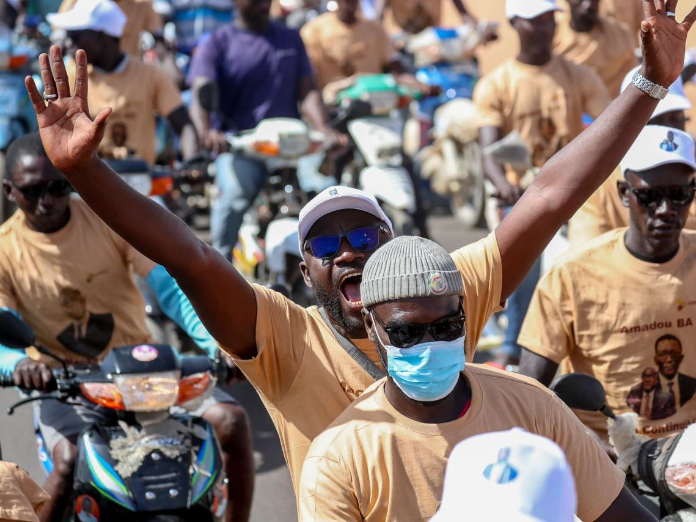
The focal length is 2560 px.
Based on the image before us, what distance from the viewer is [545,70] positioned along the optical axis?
54.1 ft

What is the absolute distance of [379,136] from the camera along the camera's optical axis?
64.3 feet

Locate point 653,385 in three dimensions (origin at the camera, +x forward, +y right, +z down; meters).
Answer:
(9.33, 1.11, 0.45)

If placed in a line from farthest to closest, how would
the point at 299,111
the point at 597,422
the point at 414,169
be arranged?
the point at 414,169 > the point at 299,111 > the point at 597,422

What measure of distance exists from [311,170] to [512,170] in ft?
9.72

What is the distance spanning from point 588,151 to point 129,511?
2520 mm

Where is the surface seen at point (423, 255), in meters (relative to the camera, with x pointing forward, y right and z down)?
(6.20, 0.18, -0.01)

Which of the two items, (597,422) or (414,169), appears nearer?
(597,422)

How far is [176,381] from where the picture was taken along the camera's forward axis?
370 inches

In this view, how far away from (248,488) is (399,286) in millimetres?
4871

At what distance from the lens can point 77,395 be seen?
953 centimetres

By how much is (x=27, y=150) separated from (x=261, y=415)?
14.7 feet

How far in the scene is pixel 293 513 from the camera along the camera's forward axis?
1243cm

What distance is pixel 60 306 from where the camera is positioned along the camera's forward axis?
1099 cm

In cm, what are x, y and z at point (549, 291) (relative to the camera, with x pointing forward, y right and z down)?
(948, 74, 11)

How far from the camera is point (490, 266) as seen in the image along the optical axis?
771cm

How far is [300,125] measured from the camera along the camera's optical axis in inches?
685

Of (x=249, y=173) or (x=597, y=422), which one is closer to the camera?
(x=597, y=422)

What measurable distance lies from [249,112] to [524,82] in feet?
8.92

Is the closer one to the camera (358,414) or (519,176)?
(358,414)

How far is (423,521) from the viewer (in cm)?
600

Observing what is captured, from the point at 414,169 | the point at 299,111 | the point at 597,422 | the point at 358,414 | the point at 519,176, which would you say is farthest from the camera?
the point at 414,169

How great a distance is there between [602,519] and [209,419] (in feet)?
15.2
